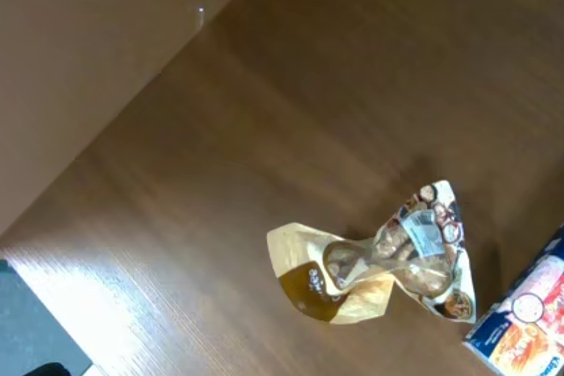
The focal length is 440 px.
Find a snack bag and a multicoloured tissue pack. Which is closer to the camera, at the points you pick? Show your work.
Snack bag: at (339, 273), depth ≈ 44.3 cm
Multicoloured tissue pack: at (544, 318), depth ≈ 39.6 cm
Compare the depths: 39.6 < 44.3
Closer: multicoloured tissue pack
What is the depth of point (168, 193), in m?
0.540
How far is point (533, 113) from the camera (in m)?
0.500
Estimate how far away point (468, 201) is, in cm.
48.8
